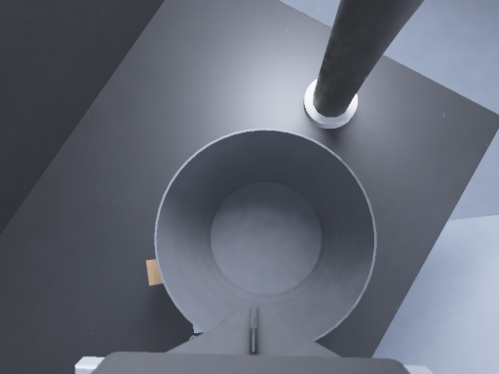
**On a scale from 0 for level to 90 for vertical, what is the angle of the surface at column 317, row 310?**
84°

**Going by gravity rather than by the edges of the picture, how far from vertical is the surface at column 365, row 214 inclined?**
1°

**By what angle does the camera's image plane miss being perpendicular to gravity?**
9°

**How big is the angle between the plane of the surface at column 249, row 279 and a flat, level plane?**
0°

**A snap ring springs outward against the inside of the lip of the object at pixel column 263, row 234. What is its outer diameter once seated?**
24.1 cm

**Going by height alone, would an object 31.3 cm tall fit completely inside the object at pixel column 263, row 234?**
no

